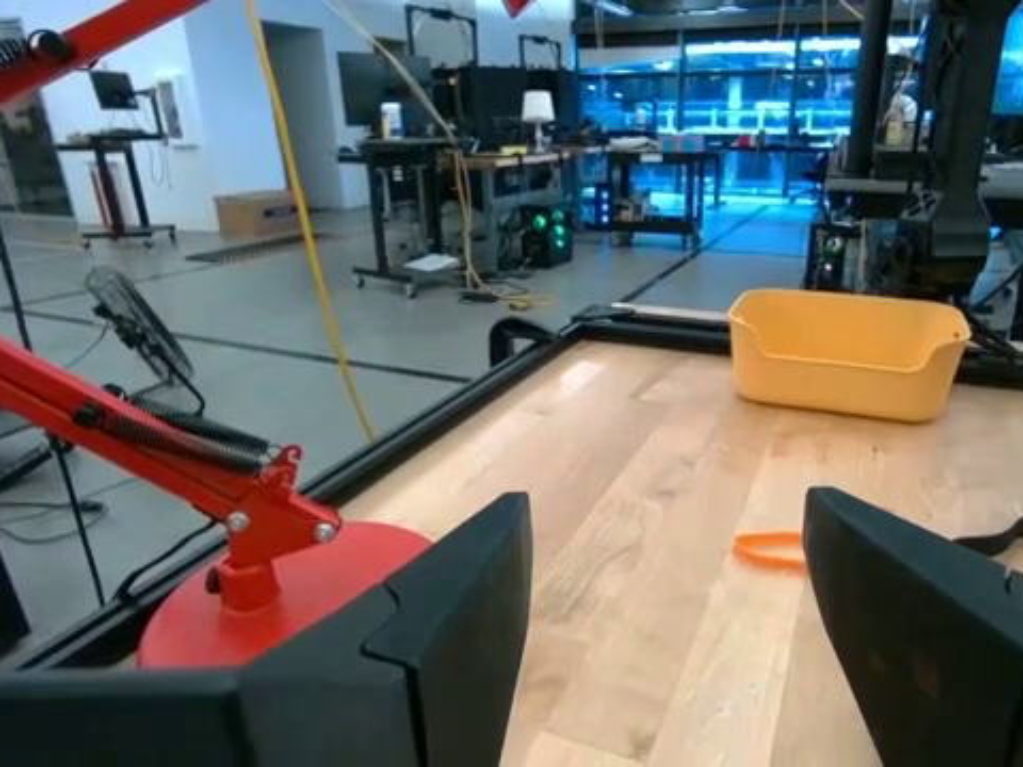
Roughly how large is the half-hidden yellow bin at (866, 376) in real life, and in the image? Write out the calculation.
Physical size ~ 18.6 cm
Opposite edges: (731, 343), (958, 365)
Apparent size = sqrt((958 - 731)**2 + (365 - 343)**2) = 228 px
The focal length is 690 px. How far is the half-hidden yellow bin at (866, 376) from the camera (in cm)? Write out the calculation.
Distance from the camera = focal length * physical size / apparent size = 690 * 18.6 / 228 = 56.3 cm
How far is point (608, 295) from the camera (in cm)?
407.9
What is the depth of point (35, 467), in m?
2.333
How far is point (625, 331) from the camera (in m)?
0.807
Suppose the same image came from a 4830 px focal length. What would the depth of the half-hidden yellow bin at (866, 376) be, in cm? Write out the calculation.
Distance from the camera = focal length * physical size / apparent size = 4830 * 18.6 / 228 = 394.0 cm
